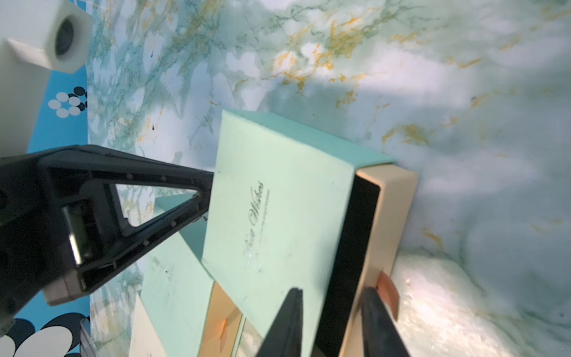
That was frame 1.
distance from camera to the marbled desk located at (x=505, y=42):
3.2 inches.
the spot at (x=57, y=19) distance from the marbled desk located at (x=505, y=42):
7.5 inches.
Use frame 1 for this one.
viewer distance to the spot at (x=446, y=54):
3.8 inches.
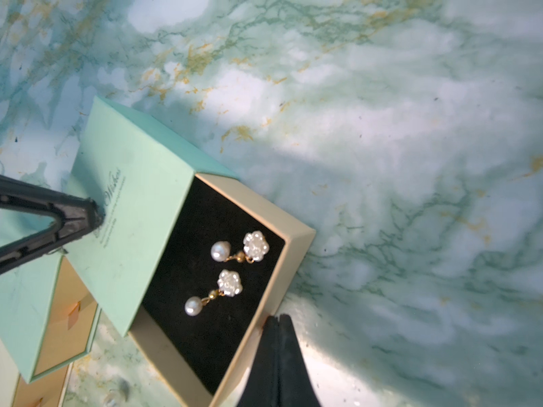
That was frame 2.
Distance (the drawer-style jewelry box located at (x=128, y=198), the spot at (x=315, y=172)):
3.8 inches.
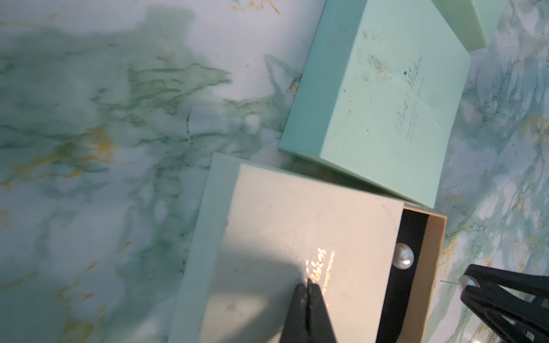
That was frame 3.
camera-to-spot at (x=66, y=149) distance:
3.5 inches.
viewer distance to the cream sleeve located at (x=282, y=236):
3.6 inches.
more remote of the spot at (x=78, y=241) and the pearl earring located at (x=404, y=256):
The pearl earring located at (x=404, y=256).
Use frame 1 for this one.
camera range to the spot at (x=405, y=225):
4.5 inches.
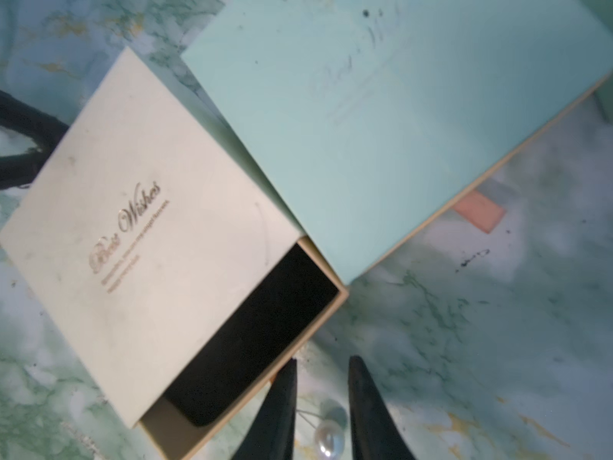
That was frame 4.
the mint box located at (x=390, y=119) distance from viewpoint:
3.0 inches.
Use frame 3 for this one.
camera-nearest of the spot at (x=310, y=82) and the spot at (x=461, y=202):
The spot at (x=310, y=82).
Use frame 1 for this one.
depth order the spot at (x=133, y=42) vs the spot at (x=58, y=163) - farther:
The spot at (x=133, y=42).
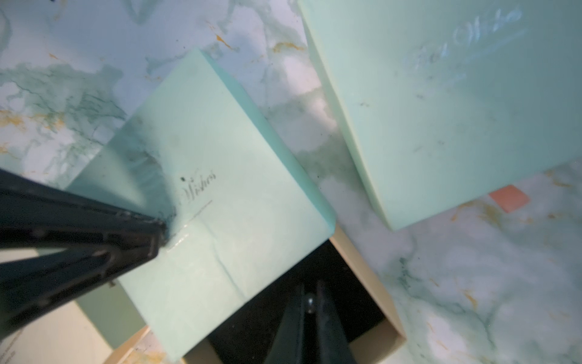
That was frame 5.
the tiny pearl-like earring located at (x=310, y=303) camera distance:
3.1 inches.
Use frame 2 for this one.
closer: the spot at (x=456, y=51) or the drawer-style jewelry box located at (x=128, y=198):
The spot at (x=456, y=51).
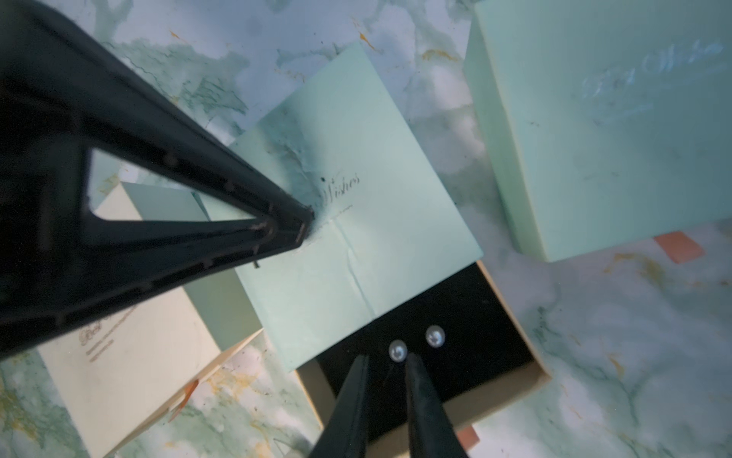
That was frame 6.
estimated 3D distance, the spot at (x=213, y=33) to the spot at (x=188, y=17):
0.9 inches.
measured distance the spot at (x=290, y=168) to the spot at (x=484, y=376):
4.4 inches.
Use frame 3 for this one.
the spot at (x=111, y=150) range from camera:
3.7 inches.
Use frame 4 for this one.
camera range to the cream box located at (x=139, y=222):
3.8 inches.
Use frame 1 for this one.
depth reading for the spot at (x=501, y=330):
3.6 inches.
